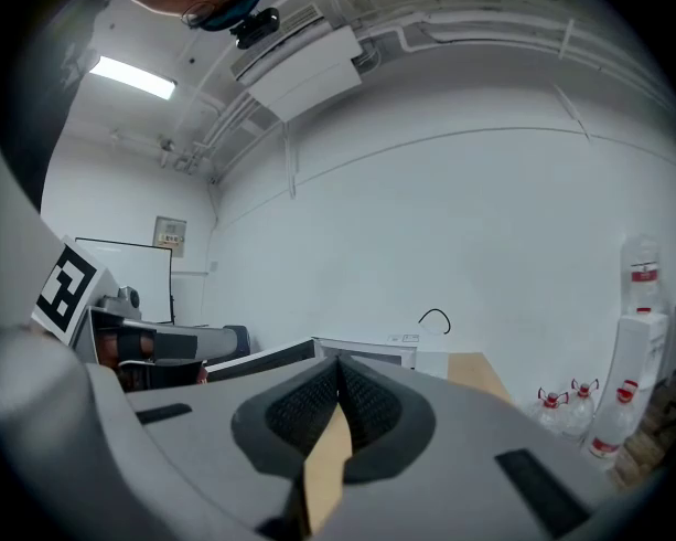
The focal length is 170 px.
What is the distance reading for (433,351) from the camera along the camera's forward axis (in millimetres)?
329

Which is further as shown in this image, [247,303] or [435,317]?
[247,303]

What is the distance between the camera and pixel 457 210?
762mm

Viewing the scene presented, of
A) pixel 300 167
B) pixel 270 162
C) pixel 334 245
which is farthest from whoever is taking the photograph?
pixel 270 162

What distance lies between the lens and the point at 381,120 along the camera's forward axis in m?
0.992

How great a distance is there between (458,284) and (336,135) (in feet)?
4.724

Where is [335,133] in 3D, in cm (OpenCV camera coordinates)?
(-2.4, -117.8, 119.0)

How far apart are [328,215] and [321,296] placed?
57.8 cm

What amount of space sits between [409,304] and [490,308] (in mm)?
433

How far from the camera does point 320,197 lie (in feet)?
3.972

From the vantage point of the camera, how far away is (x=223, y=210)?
2.071 metres

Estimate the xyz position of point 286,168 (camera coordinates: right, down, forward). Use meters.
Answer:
(-0.499, -0.976, 1.415)

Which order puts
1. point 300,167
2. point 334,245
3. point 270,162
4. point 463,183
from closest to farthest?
point 463,183 → point 334,245 → point 300,167 → point 270,162

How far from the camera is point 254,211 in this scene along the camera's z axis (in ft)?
5.376

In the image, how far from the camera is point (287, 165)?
1.381 metres

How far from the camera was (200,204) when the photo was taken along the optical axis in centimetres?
198.2

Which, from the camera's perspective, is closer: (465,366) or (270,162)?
(465,366)

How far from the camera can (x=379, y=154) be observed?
0.993 metres

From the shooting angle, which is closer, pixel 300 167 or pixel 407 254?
pixel 407 254

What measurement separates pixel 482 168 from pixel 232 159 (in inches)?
110.69

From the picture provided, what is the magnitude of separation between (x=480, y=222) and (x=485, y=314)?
1.576 ft

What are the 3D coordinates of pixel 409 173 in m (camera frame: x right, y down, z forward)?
(0.439, -0.597, 0.893)

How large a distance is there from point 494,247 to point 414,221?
0.460 meters
